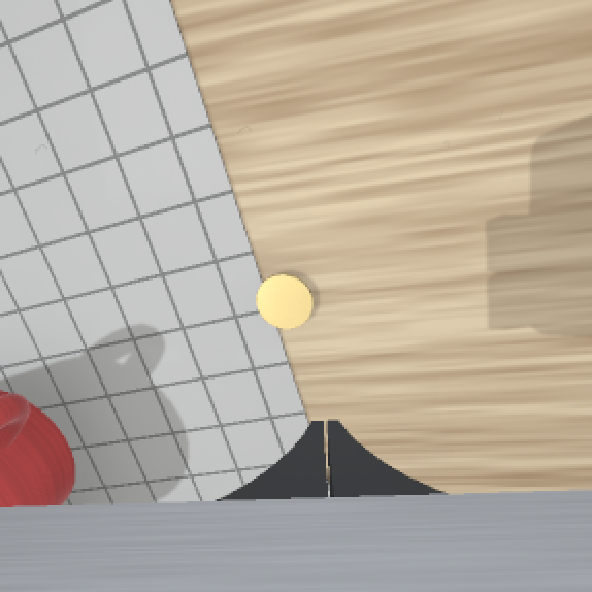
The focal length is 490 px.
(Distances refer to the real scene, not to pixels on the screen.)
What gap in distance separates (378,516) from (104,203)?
6.07 inches

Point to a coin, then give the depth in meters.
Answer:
(285, 302), 0.173 meters

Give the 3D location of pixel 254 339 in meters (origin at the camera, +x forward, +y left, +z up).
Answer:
(0.183, 0.015, -0.016)

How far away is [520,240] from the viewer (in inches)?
6.03

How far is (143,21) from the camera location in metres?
0.151

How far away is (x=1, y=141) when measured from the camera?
0.174 metres

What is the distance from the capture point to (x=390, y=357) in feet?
0.577

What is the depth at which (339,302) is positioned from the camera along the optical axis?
0.565ft

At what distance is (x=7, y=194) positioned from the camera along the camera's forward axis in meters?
0.181

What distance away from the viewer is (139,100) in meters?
0.160

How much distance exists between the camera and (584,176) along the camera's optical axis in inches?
5.64

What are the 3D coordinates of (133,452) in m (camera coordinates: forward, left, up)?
(0.213, 0.070, -0.067)
